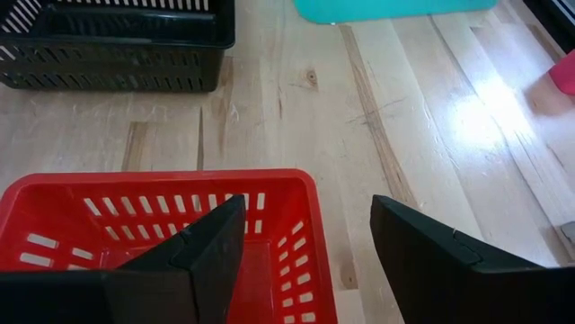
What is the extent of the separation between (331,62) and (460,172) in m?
0.130

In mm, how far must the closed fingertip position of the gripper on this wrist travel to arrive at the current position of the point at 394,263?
33

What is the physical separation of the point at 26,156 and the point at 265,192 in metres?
0.149

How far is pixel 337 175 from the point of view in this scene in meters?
0.192

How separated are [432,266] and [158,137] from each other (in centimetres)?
17.0

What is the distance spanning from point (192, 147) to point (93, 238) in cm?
7.5

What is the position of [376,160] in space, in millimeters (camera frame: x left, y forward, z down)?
(-63, 202, 0)

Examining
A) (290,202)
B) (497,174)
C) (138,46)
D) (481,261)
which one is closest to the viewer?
(481,261)

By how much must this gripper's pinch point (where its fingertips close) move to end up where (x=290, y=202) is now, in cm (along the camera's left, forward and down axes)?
(0.8, 2.2, 0.0)

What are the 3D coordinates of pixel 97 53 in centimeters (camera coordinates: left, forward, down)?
(10.3, 15.9, -5.9)

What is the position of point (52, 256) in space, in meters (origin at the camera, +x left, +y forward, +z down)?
(0.095, 0.118, 0.039)

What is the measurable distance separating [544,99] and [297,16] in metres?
0.235

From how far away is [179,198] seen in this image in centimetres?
15.5

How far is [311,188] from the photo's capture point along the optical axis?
0.120 m

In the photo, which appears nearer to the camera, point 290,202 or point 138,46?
point 290,202

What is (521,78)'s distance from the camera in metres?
0.269

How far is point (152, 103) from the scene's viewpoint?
0.199m

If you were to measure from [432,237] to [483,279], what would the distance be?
0.059 ft

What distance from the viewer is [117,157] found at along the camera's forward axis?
6.94 inches

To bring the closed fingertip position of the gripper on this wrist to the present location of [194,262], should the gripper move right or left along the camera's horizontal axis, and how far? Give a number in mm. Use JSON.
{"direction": "left", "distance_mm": 29}

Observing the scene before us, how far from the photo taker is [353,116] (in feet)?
0.716

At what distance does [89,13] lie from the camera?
9.02 inches

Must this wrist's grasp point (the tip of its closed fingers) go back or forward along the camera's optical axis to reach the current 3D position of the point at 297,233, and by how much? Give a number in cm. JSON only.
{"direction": "forward", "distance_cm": 1.8}

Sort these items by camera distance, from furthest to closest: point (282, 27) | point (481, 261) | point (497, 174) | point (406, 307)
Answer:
point (282, 27) > point (497, 174) > point (406, 307) > point (481, 261)

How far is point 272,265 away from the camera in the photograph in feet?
0.514

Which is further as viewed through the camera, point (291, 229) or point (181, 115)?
point (181, 115)
